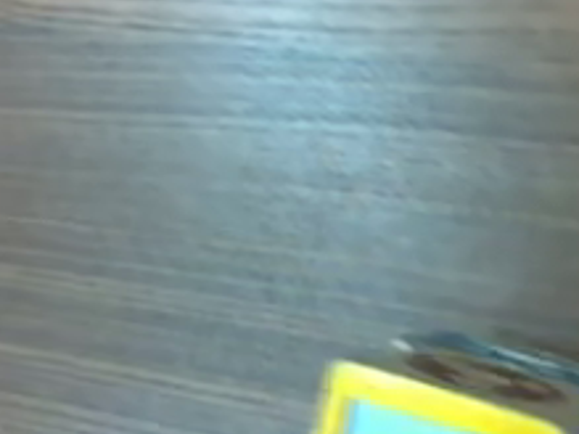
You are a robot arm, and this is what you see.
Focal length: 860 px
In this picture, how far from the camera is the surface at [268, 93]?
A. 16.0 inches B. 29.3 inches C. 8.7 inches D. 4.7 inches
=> C
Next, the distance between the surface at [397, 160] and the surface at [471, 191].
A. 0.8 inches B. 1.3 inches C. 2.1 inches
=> A
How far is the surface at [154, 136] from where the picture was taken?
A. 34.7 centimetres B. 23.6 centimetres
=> B
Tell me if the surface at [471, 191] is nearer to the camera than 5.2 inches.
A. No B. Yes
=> A
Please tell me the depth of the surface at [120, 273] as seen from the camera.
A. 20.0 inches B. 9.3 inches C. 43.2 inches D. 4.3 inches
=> B
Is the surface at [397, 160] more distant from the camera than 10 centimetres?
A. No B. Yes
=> B
